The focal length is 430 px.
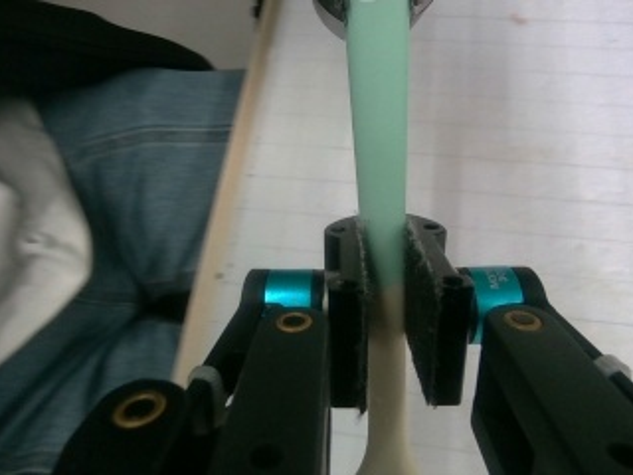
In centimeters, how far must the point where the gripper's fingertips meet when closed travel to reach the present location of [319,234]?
10.3

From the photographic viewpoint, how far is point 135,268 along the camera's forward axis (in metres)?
0.360

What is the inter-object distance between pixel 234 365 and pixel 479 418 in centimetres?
4.3

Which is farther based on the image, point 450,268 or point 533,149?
point 533,149

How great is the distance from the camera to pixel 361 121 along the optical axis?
0.285 feet

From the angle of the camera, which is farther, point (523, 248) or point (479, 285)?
point (523, 248)

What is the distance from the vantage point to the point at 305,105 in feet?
0.800

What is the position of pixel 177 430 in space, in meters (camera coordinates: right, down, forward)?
(-0.016, 0.023, 0.052)

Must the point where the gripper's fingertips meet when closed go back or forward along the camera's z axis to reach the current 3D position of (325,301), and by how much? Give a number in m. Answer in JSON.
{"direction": "back", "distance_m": 0.030}

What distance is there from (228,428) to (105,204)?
32.9 centimetres

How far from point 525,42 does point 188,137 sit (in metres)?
0.241

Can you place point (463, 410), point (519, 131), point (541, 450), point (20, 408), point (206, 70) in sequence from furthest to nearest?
point (206, 70) > point (20, 408) > point (519, 131) > point (463, 410) > point (541, 450)

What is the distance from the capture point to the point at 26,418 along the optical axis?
0.274 m

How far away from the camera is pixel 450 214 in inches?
8.24

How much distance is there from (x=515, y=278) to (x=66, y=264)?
0.278 meters

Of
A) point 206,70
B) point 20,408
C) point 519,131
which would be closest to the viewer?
point 519,131

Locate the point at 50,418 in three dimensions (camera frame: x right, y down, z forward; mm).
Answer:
(-164, 112, 273)

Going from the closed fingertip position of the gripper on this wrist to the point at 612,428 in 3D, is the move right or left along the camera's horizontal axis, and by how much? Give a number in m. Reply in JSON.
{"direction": "right", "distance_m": 0.019}

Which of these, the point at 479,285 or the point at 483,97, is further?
the point at 483,97

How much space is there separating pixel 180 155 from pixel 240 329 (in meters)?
0.287

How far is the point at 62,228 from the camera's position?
28.4 centimetres

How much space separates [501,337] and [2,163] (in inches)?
13.76

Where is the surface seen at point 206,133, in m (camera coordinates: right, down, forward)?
(-0.084, -0.080, 0.336)

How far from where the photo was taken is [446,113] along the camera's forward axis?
231 millimetres

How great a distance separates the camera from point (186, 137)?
33.5 cm

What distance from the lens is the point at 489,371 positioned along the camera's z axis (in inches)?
2.69

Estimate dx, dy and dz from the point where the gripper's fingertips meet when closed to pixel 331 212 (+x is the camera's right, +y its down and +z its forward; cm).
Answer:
(-0.7, -1.9, 10.5)
